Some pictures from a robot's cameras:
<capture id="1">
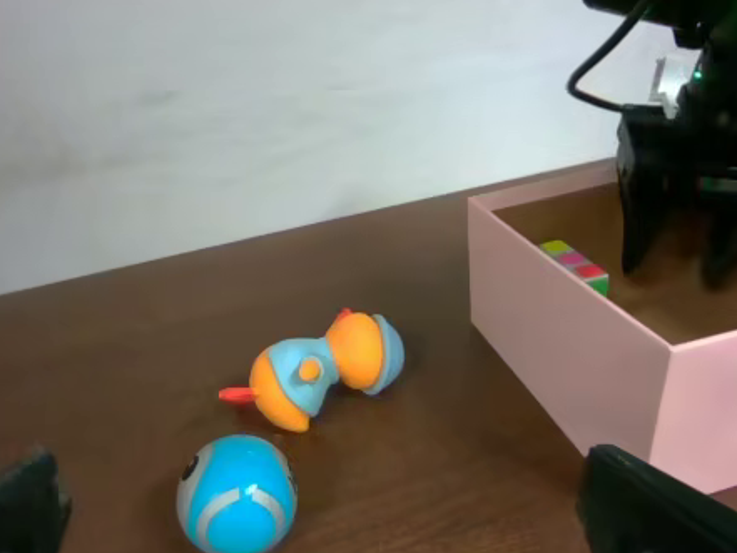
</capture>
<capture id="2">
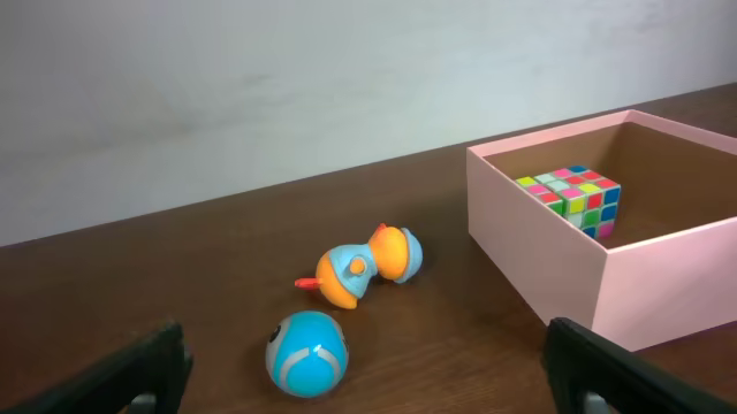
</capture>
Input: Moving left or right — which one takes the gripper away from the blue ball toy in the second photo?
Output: right
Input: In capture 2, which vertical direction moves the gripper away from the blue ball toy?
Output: up
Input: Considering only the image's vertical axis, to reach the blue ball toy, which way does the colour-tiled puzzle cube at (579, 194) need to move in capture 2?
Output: down
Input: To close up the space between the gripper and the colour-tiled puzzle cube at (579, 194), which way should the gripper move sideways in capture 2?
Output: right
